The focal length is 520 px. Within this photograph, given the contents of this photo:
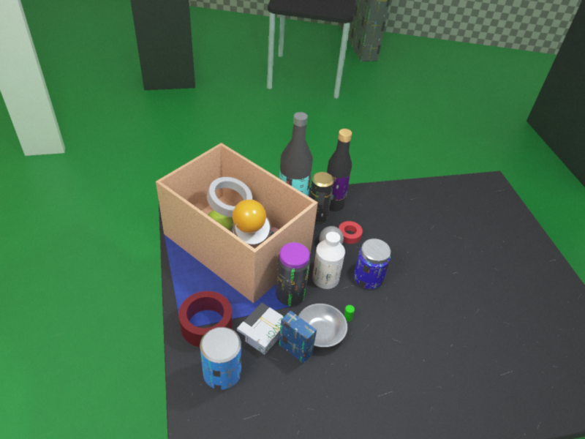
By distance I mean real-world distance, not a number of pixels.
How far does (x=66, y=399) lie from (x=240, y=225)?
93.2cm

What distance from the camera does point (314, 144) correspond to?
8.484ft

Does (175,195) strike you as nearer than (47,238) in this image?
Yes

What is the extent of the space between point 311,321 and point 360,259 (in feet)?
0.568

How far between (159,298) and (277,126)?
3.844ft

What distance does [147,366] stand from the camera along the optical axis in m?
1.686

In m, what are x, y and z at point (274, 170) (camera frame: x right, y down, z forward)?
(-0.084, -0.231, 2.425)

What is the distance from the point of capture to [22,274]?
1.910m

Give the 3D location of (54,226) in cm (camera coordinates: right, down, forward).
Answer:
(-95.7, 2.8, 208.5)

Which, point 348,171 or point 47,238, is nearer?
point 348,171

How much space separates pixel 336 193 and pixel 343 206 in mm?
65

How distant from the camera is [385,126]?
8.974 feet

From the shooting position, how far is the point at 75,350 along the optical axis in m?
1.707

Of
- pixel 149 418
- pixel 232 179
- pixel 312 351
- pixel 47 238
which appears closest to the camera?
pixel 312 351

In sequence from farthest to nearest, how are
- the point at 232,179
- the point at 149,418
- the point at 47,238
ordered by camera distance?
the point at 47,238 → the point at 149,418 → the point at 232,179

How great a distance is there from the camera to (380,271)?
3.750 ft

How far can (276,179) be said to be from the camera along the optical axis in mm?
1180

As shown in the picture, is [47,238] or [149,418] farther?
[47,238]

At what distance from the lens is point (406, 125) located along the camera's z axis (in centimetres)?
275.8

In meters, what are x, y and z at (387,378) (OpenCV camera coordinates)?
(0.191, 0.318, 1.037)

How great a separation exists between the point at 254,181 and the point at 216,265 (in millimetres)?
222

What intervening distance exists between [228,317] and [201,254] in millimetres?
196

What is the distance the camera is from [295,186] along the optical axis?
1.232m
